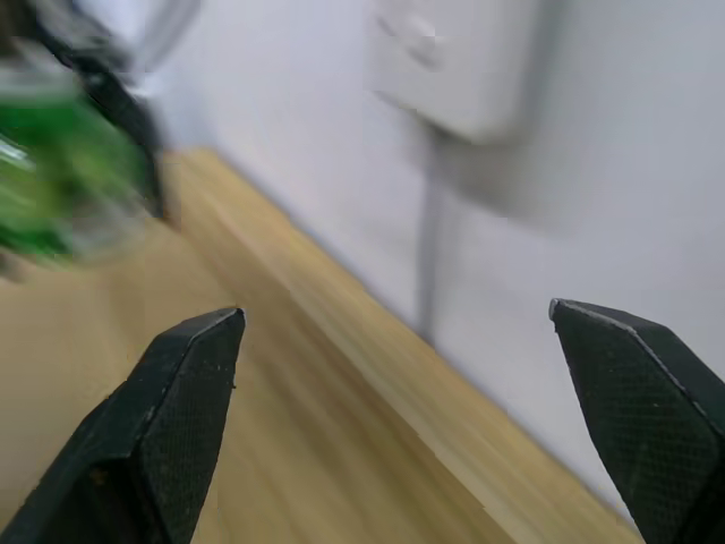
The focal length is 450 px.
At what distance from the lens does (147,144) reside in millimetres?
164

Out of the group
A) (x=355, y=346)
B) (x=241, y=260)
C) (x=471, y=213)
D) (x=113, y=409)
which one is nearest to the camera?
(x=113, y=409)

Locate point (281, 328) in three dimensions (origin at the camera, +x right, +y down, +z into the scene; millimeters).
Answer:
(-60, 41, 323)

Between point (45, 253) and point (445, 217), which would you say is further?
point (445, 217)

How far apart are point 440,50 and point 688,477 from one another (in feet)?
0.556

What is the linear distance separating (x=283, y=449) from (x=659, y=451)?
0.723ft

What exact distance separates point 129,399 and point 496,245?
7.97 inches

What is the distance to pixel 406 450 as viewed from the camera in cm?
25.6

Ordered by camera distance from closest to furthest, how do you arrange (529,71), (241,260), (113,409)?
(113,409)
(529,71)
(241,260)

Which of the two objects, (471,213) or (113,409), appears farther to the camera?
(471,213)

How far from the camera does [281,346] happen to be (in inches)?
12.20

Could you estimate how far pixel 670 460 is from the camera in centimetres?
6.4

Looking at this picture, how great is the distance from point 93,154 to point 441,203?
0.582 feet

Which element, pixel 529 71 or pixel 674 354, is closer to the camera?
pixel 674 354

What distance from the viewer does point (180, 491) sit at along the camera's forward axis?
0.067 m

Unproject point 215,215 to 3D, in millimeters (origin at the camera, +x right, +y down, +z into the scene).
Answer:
(-147, -55, 438)

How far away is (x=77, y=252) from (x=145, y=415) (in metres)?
0.102

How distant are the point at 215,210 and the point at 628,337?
427 mm

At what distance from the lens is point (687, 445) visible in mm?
61

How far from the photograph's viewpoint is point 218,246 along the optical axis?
39.9 cm

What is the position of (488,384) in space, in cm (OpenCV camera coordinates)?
(8.3, 7.5, 29.3)

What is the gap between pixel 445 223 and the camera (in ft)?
0.858

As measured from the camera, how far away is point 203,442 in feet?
0.250
